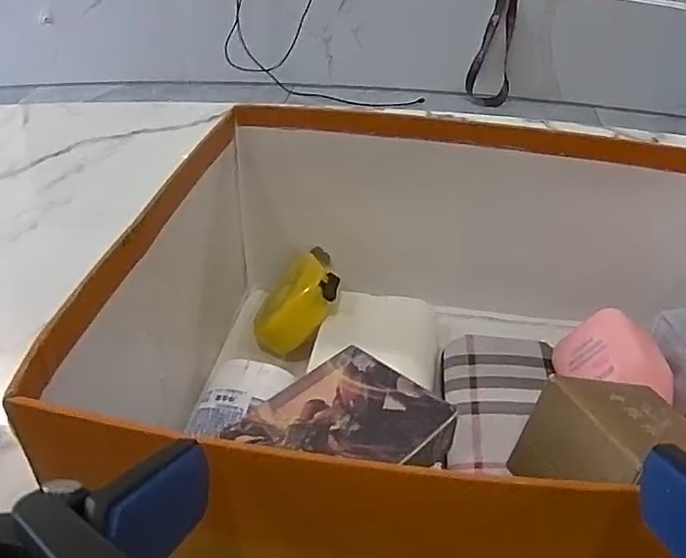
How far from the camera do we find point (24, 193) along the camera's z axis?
0.527 meters

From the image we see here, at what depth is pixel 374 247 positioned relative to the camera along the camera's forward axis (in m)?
0.380

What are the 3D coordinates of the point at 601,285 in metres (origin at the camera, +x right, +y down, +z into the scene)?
(0.137, 0.003, 0.364)

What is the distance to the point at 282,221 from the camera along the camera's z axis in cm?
38.0

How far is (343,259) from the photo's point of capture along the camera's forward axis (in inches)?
15.27

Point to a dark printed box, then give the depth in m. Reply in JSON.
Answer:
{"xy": [359, 421], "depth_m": 0.259}

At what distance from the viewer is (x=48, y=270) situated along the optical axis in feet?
1.440

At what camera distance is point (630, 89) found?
1682 millimetres

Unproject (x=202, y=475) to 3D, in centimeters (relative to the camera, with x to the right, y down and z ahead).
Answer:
(-2.6, 3.6, 12.6)

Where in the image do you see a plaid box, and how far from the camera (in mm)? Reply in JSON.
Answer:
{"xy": [492, 392], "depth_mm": 314}

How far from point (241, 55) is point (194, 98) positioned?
0.536 ft

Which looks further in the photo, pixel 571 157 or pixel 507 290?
pixel 507 290

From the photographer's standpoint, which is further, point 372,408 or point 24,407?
point 372,408

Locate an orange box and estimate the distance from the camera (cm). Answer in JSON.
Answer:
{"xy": [401, 526], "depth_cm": 17.0}

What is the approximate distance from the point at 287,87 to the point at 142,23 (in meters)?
0.437

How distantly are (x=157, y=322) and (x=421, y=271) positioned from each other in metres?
0.155

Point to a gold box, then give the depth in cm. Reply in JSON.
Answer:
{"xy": [592, 430], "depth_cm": 22.8}

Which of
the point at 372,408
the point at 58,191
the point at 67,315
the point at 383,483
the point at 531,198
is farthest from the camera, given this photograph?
the point at 58,191

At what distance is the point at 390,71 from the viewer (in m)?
1.757

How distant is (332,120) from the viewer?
1.121 ft

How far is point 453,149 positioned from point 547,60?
1.500 metres
